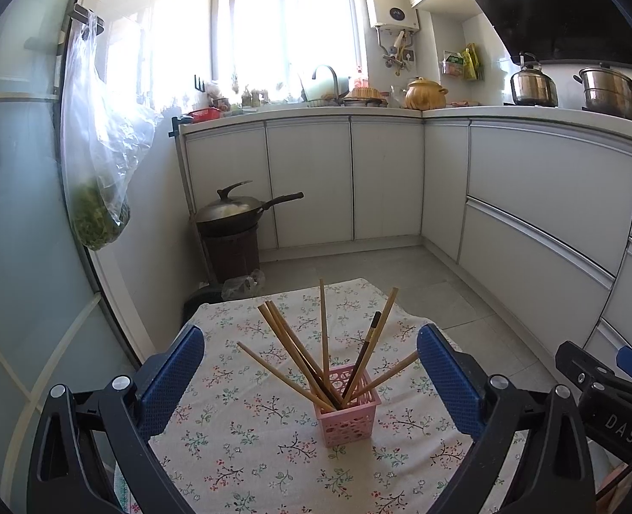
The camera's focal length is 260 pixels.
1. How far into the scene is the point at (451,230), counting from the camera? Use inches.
About 43.6 in.
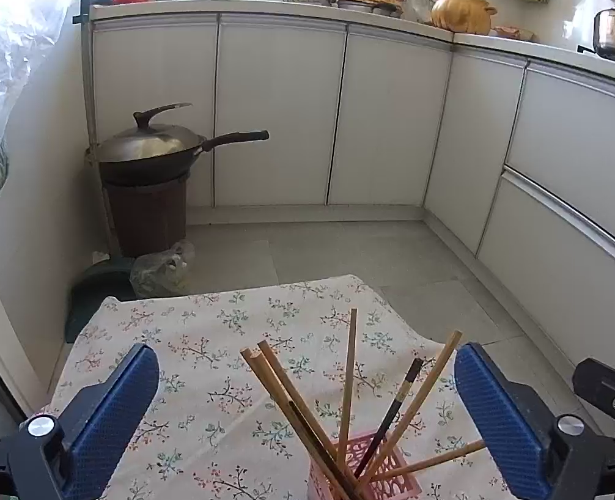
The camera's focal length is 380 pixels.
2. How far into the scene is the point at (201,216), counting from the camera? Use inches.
About 50.5 in.
